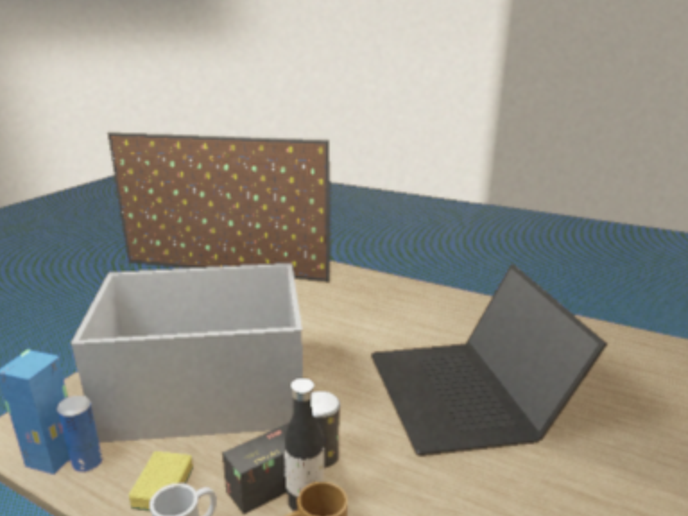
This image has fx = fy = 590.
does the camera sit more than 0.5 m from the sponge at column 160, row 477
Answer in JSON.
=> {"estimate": true}
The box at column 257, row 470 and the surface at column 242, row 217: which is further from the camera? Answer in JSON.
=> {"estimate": "surface at column 242, row 217"}
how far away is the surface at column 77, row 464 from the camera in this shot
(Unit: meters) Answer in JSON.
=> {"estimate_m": 0.97}
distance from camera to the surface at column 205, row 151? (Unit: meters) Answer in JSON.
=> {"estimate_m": 1.33}
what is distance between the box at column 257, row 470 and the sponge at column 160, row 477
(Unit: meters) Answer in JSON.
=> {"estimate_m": 0.18}
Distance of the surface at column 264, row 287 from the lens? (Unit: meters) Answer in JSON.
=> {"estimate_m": 1.31}
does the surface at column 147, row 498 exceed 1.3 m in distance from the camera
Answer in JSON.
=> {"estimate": false}
